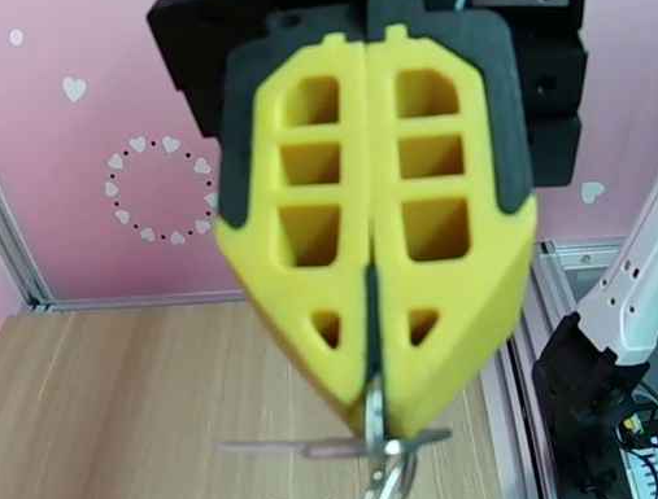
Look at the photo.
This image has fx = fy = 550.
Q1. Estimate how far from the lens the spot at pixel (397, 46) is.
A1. 3.8 inches

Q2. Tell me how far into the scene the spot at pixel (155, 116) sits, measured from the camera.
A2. 25.3 inches

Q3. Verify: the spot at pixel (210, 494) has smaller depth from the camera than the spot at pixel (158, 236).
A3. Yes

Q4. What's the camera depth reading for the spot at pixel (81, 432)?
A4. 22.1 inches

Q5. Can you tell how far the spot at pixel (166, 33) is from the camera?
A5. 4.7 inches

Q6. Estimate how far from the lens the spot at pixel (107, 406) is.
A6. 23.2 inches

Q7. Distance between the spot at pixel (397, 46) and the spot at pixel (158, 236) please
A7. 27.8 inches

